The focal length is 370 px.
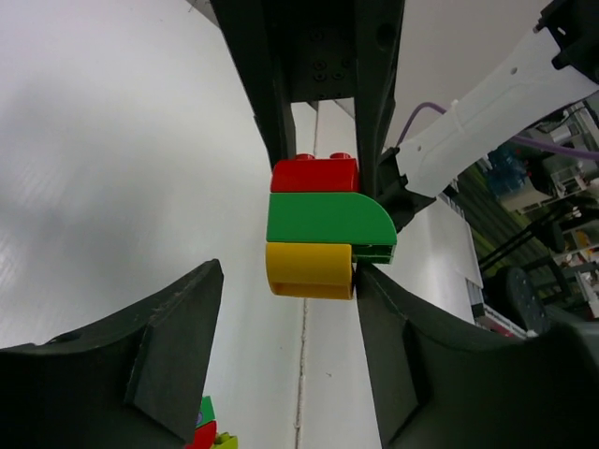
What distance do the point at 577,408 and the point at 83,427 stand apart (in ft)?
0.230

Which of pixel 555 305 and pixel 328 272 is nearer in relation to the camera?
pixel 328 272

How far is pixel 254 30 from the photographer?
14.8 cm

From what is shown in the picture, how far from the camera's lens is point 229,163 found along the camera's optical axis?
1.536 ft

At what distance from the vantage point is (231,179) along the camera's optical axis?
1.509 feet

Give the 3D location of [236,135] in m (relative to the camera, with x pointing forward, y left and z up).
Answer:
(0.498, 0.091, 0.122)

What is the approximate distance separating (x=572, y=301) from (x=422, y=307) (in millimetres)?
2995

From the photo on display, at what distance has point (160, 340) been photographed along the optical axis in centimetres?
8.6

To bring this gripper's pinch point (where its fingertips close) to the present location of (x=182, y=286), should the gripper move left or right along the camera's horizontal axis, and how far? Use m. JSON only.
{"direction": "left", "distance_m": 0.031}

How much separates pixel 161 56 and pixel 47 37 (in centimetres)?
12.7

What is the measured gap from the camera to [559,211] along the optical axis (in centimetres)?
306.2

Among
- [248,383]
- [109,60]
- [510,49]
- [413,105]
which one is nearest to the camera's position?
[248,383]

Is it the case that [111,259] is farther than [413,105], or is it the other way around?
[413,105]

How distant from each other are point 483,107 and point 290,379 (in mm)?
347

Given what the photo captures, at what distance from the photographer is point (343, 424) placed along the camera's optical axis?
43.0 centimetres

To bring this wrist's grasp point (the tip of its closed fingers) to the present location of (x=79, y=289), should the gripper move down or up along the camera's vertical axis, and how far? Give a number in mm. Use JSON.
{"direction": "down", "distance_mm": 34}

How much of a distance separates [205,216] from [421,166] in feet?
0.821

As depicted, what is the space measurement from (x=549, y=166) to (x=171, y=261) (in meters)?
3.882

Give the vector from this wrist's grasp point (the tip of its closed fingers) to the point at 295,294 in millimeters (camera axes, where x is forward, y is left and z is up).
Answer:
(-3, -4, -9)

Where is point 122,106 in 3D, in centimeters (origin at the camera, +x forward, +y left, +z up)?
(38.7, 19.2, 12.6)

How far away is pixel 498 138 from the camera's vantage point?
36.7 cm

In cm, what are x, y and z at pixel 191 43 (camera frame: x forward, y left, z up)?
(50.5, 15.5, 25.1)

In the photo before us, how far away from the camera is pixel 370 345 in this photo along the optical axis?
0.114 meters

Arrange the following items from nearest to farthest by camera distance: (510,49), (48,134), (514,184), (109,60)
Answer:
(48,134), (109,60), (510,49), (514,184)

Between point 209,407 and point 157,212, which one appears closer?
point 209,407

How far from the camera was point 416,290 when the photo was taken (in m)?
0.681

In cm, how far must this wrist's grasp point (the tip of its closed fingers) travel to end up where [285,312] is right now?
30.3
